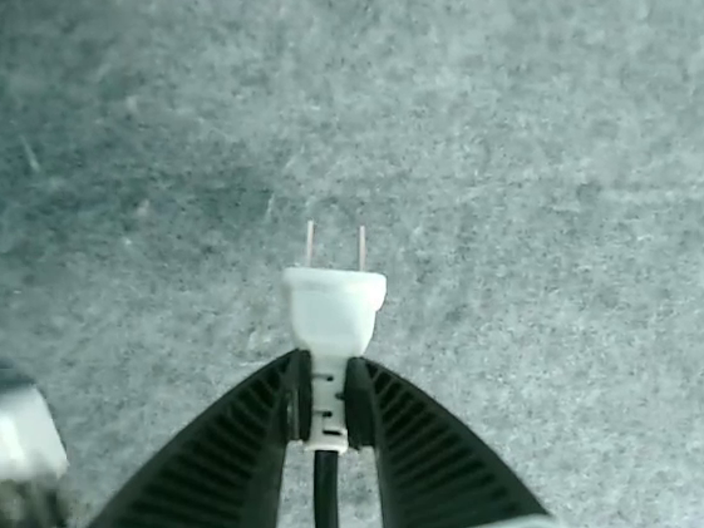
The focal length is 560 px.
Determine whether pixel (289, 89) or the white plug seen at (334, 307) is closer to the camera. The white plug seen at (334, 307)
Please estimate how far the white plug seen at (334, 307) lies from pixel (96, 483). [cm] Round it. 12 centimetres
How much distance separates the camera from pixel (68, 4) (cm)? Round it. 17 centimetres
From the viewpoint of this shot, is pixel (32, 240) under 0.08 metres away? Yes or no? No
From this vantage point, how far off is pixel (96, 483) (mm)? 190 millimetres
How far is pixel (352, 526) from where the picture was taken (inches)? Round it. 8 inches
